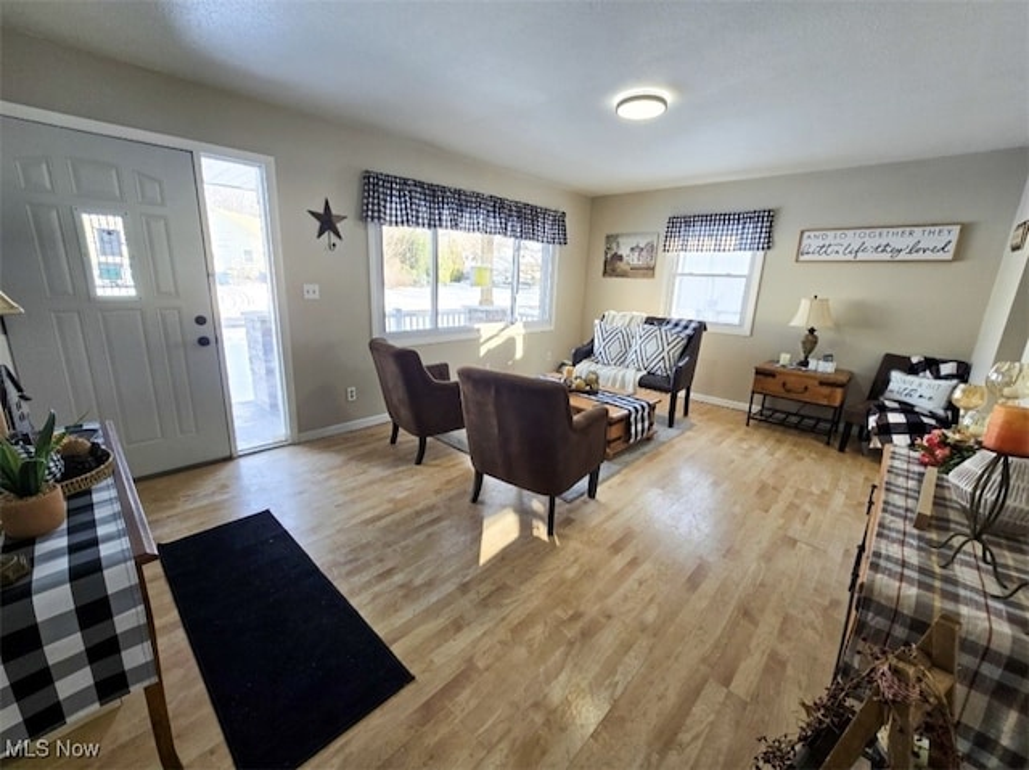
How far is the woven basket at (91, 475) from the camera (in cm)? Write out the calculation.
Edges: (65, 495), (113, 456)
True span ≈ 18.3 cm
Span in pixels = √((113 − 65)² + (495 − 456)²) = 62 px
Focal length ≈ 420 px
Distance = focal length × true span ÷ span in pixels = 420 × 18.3 ÷ 62 = 124.0 cm
